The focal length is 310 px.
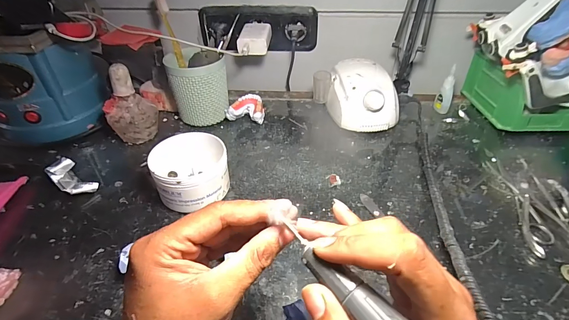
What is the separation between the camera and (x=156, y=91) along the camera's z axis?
22.29 inches

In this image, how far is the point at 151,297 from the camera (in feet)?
0.563

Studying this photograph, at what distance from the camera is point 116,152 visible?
48.7cm

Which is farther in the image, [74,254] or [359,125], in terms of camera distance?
[359,125]

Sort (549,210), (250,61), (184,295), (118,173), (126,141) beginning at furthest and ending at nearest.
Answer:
1. (250,61)
2. (126,141)
3. (118,173)
4. (549,210)
5. (184,295)

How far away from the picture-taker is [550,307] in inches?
11.49

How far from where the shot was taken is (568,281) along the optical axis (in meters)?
0.313

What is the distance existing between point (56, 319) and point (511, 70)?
2.009 feet

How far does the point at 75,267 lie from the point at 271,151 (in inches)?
11.10

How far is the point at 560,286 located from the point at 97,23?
710 mm

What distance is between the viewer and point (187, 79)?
0.473 metres

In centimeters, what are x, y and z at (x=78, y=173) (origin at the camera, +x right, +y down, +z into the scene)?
(-28.9, 1.8, 43.6)

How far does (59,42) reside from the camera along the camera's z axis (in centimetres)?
45.2

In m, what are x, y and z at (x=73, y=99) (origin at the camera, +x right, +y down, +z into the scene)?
(-0.333, -0.096, 0.492)

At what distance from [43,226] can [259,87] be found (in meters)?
0.440

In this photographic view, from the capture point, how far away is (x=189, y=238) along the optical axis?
184 millimetres

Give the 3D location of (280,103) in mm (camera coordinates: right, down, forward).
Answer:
(-7, -111, 609)

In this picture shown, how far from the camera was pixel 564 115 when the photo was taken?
485 millimetres

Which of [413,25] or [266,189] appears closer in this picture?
[266,189]

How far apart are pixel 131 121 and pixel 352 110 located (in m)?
0.342

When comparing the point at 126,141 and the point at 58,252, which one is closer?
the point at 58,252

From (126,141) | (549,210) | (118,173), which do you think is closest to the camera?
(549,210)

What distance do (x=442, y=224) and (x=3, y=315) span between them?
0.443 metres
